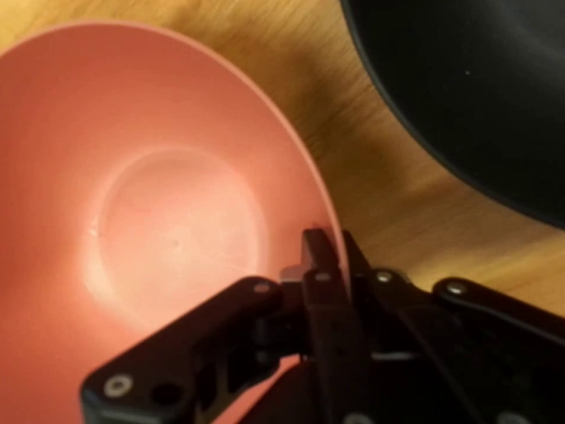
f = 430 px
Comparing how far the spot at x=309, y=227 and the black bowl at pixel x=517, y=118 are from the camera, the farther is the spot at x=309, y=227.
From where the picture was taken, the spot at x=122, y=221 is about 22.6 cm away.
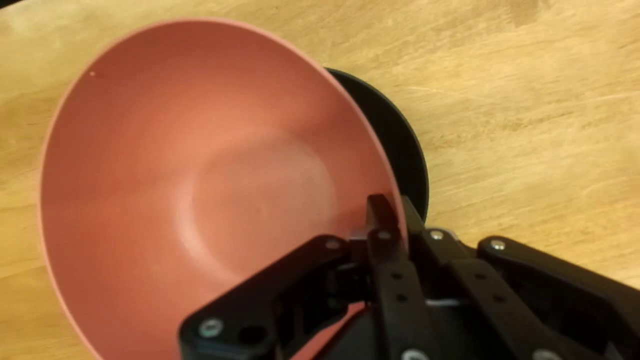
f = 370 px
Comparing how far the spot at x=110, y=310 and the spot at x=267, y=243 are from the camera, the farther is the spot at x=267, y=243.
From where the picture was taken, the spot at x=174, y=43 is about 16.4 cm away.
